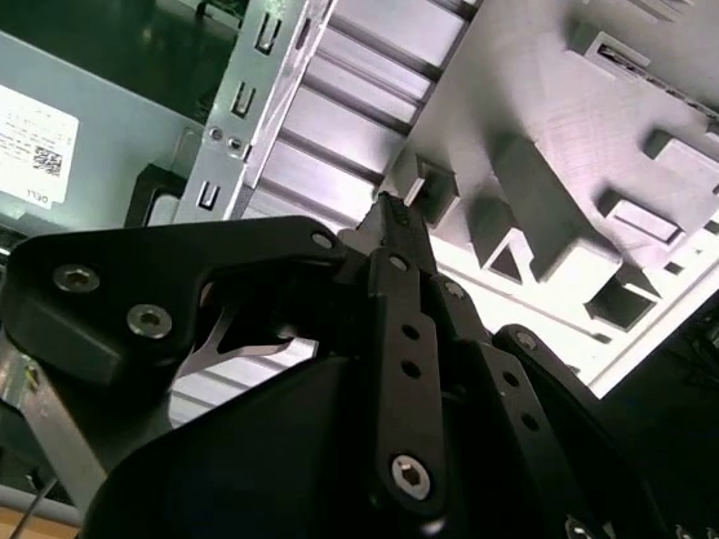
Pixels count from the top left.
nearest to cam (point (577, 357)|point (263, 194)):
point (263, 194)
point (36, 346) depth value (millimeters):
74
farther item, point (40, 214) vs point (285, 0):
point (40, 214)
